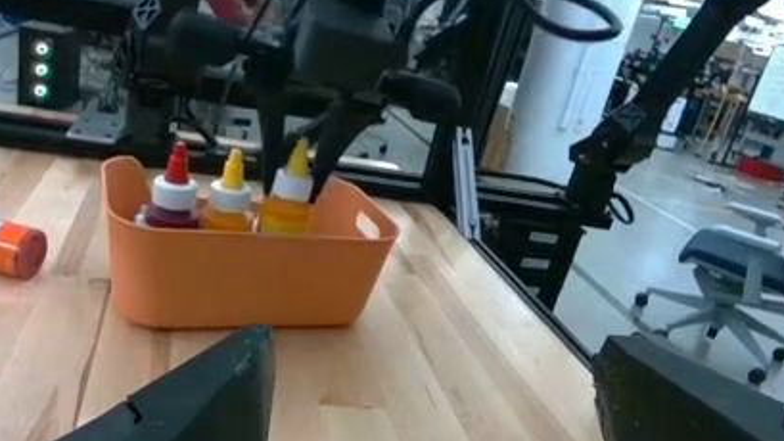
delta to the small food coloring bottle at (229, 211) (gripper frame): left by 12 cm, down by 7 cm and forward by 33 cm
